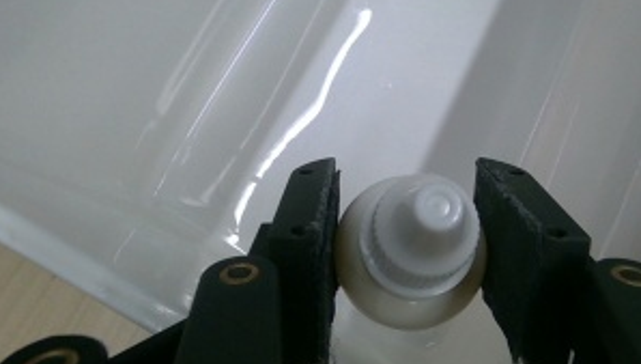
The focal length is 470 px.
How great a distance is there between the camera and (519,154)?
0.701 feet

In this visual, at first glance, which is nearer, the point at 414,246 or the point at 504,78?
the point at 414,246

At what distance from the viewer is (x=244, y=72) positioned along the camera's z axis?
0.791ft

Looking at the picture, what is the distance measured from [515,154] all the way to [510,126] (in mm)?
14

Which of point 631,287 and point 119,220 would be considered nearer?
point 631,287

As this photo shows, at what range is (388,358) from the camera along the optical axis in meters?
0.20

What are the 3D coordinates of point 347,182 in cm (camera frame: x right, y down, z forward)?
(1.3, 0.0, 22.2)

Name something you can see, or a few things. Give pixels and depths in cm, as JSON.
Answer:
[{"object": "small white bottle", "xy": [409, 253], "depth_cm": 8.0}]

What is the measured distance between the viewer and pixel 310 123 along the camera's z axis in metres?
0.23

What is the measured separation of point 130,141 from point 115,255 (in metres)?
0.05

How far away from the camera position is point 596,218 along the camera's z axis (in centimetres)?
20.2

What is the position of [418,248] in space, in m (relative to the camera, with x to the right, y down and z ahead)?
(0.017, 0.011, 0.080)

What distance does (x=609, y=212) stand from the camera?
202 millimetres

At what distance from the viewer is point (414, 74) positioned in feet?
0.76

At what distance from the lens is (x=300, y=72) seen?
23.8 cm

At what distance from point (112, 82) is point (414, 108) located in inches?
5.21

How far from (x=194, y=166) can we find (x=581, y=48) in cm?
20.2

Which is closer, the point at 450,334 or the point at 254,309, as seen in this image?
the point at 254,309
